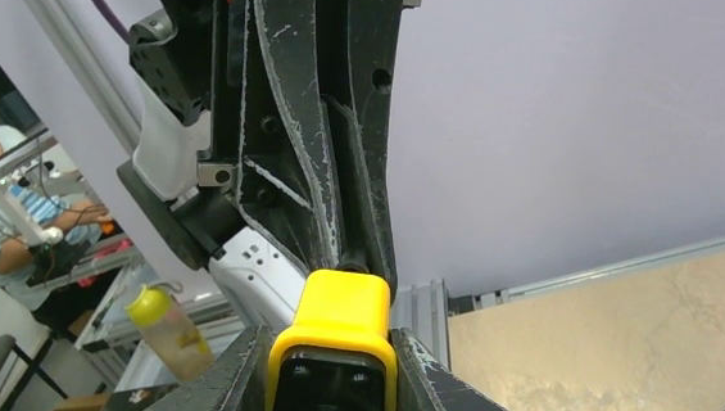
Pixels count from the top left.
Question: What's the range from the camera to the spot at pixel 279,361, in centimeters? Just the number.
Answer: 11.6

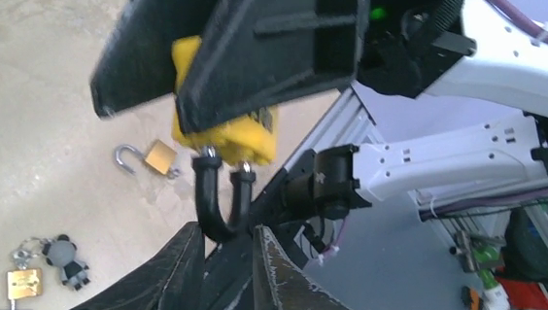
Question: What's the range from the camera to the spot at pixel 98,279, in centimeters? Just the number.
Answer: 43.7

